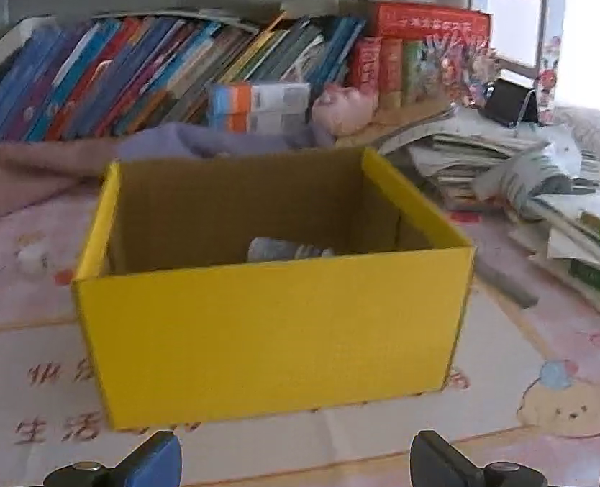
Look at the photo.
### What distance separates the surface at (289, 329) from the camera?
12.5 inches

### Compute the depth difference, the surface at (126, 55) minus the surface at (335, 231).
9.4 inches

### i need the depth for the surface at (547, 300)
19.3 inches

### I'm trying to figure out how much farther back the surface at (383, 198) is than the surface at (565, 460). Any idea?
6.0 inches

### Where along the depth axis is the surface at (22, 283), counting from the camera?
19.4 inches

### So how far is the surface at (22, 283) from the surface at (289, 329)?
12.8 inches

